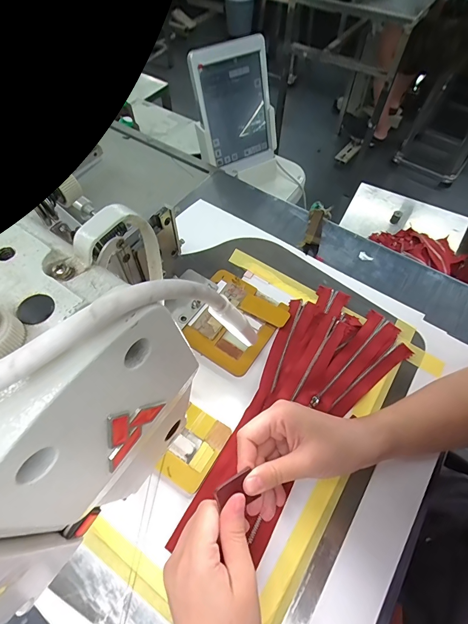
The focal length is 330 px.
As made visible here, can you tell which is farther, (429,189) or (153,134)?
(429,189)

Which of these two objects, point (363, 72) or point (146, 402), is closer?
point (146, 402)

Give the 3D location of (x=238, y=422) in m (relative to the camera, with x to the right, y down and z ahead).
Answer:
(0.005, 0.116, 0.354)

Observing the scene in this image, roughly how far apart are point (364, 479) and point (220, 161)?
61.5 centimetres

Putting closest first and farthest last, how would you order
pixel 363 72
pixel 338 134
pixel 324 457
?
pixel 324 457, pixel 363 72, pixel 338 134

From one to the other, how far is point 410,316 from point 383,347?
0.234ft

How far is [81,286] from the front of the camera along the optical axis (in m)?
0.132

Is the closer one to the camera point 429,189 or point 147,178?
point 147,178

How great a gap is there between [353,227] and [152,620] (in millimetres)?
912

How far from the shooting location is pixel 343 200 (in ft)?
7.135

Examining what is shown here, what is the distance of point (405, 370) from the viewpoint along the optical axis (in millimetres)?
387

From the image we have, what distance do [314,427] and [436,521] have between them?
10.65 inches

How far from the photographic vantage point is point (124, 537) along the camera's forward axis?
302mm

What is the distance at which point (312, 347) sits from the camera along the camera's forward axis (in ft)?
1.275

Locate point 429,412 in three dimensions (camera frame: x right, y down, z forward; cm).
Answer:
(17.4, 8.9, 29.9)

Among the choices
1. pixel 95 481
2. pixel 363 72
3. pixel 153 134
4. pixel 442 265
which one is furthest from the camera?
pixel 363 72

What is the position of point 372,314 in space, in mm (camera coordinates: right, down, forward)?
(175, 4, 425)

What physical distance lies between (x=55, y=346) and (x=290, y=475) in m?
0.222

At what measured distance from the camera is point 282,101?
194.2cm

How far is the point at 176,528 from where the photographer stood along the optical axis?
0.307 metres

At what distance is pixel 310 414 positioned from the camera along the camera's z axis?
28.7 cm

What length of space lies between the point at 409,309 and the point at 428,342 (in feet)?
0.157

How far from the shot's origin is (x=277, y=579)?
0.291 meters
